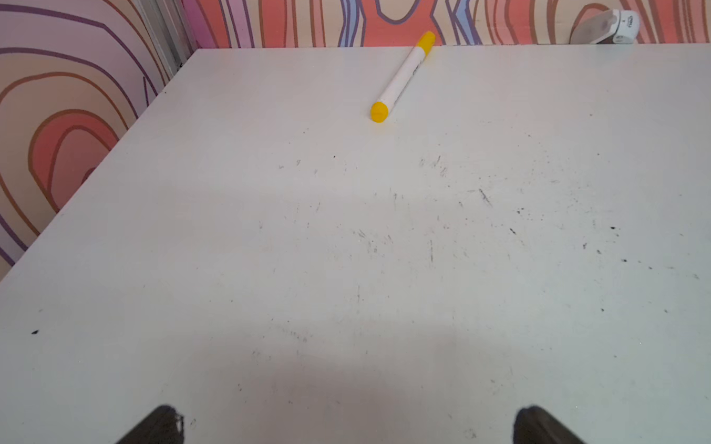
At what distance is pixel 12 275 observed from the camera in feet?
0.721

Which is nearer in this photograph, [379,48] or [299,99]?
[299,99]

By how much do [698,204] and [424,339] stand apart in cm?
19.3

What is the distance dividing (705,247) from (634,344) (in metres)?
0.082

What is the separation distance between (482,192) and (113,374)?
0.239 metres

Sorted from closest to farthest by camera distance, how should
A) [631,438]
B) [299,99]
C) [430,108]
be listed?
1. [631,438]
2. [430,108]
3. [299,99]

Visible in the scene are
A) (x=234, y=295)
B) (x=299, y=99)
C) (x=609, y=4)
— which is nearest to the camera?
(x=234, y=295)

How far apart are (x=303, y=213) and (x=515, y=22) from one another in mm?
313

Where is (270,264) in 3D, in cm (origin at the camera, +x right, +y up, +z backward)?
(-5.2, -2.5, -21.4)

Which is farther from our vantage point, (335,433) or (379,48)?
(379,48)

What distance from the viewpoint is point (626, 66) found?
328 millimetres

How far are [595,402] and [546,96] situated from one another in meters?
0.236

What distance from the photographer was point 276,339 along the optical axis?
0.183 meters

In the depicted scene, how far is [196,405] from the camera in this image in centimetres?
16.4

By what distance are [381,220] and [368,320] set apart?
66mm

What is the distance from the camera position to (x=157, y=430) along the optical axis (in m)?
0.084

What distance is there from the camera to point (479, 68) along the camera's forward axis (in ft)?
1.129

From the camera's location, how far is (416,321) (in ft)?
0.609

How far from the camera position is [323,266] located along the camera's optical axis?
0.692 ft

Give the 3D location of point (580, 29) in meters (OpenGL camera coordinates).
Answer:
(0.229, 0.183, -0.369)

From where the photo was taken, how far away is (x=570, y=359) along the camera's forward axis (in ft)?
0.556

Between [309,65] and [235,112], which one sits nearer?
[235,112]

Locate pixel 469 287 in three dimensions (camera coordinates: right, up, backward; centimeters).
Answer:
(6.3, -3.4, -19.6)
